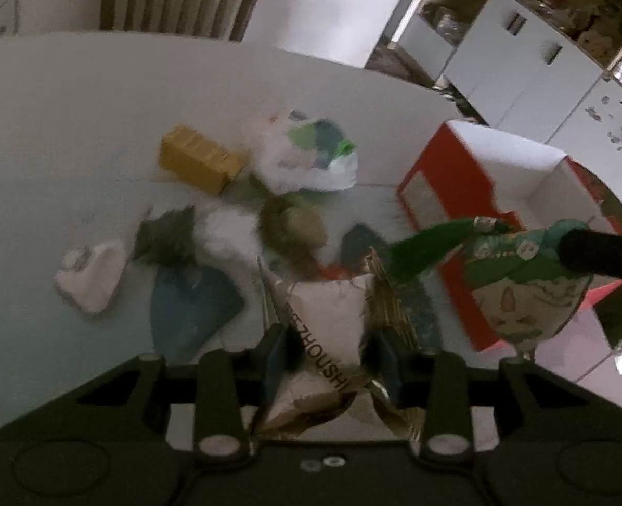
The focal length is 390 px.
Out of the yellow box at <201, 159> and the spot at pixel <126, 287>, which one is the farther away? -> The yellow box at <201, 159>
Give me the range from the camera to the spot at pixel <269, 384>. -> ~0.104 m
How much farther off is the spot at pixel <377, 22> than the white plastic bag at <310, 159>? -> ~1.073 m
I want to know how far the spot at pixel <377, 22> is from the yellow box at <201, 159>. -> ~1.443 m
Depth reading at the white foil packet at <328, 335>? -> ~0.140 m
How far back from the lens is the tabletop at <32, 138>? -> ~0.305 m
